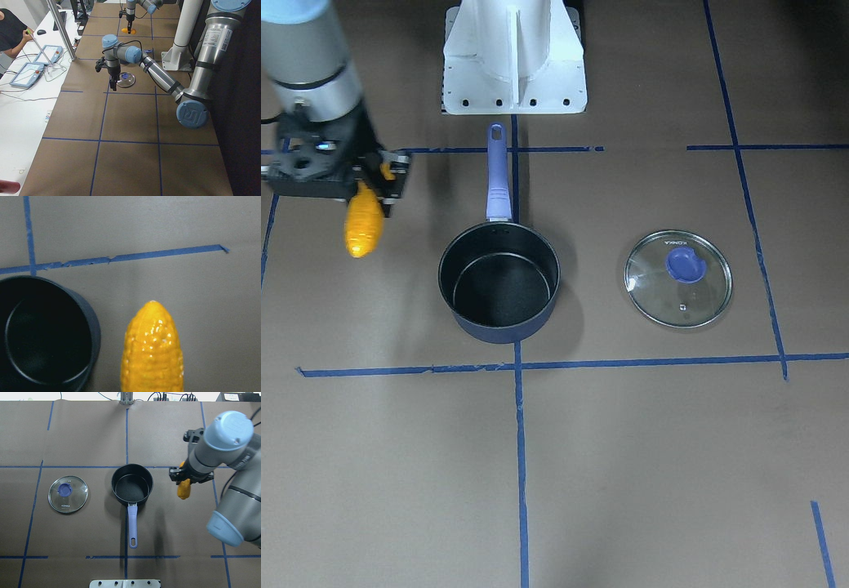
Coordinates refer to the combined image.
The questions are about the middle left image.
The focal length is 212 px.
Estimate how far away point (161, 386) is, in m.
0.167
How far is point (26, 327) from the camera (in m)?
0.349
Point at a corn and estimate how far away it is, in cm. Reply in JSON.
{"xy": [153, 359], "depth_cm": 16.8}
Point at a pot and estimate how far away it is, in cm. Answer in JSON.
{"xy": [34, 340], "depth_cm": 34.8}
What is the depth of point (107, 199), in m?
0.356
